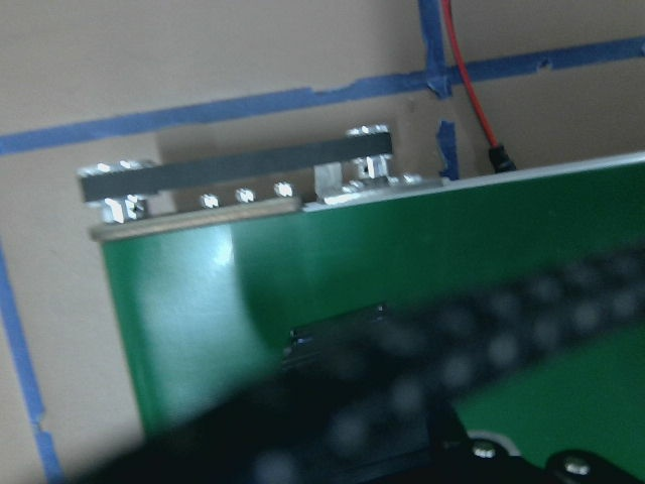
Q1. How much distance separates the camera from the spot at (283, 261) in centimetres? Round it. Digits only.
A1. 18

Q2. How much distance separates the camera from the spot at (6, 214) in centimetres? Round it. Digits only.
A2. 24

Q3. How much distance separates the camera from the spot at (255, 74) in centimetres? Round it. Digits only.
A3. 23

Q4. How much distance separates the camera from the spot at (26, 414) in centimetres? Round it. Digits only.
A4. 26

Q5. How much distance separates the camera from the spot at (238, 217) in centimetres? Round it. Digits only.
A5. 17

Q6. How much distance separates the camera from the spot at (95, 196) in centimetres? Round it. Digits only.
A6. 17

